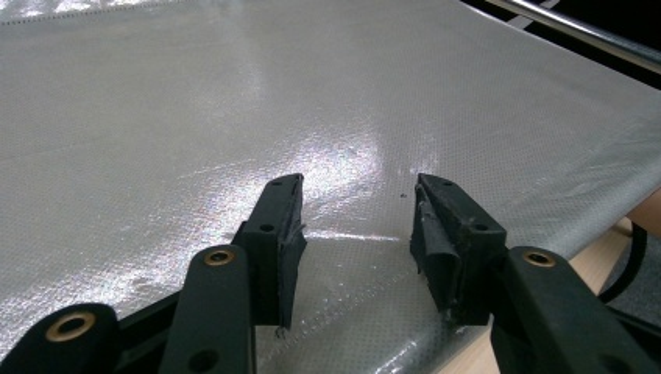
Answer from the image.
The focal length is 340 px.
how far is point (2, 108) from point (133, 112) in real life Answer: approximately 3.7in
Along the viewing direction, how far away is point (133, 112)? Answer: approximately 9.5in
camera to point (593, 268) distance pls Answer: approximately 12.7in
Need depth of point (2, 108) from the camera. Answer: approximately 9.5in
